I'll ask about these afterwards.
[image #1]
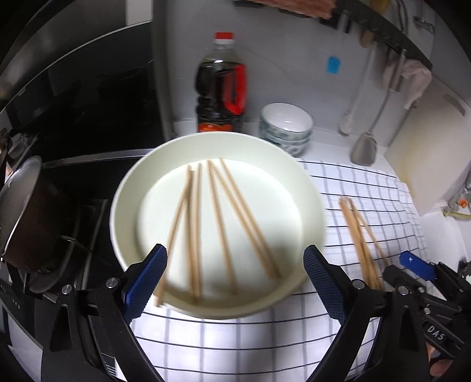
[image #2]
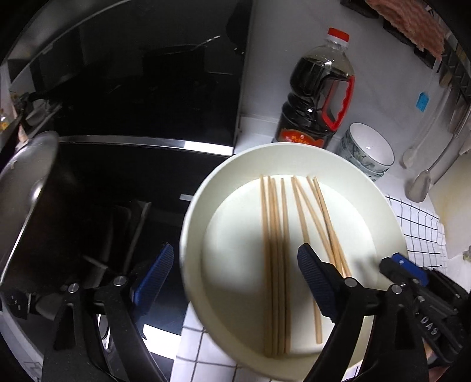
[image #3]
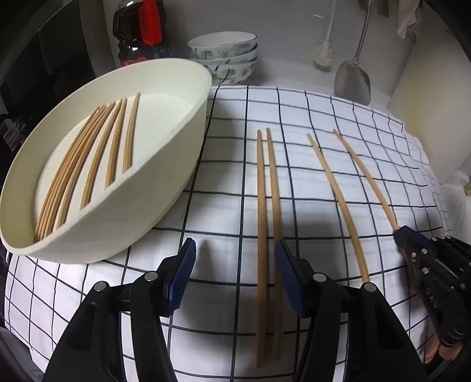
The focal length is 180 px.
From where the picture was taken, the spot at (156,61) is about 19cm away.
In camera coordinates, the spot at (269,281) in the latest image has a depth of 13cm.
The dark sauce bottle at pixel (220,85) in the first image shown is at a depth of 27cm.
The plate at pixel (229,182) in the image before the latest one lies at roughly 23cm from the camera.
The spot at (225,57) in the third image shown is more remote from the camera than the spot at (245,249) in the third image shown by 7cm.
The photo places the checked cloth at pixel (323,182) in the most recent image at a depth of 18cm.
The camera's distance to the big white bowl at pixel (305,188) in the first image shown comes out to 27cm.
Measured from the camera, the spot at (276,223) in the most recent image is 15cm away.
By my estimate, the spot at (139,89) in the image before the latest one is 24cm from the camera.
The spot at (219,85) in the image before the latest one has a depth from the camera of 23cm.
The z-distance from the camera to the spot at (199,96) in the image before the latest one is 25cm.
